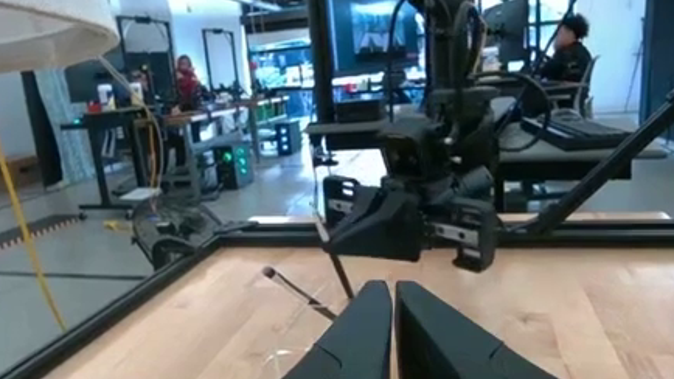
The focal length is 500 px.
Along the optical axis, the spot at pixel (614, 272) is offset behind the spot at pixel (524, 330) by four inches.
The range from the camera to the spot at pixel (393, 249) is seventeen inches.
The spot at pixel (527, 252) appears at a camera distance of twenty-eight inches.
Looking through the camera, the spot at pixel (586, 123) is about forty-seven inches away.
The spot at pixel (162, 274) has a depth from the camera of twenty-eight inches.
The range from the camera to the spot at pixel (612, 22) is one hundred seventy inches.
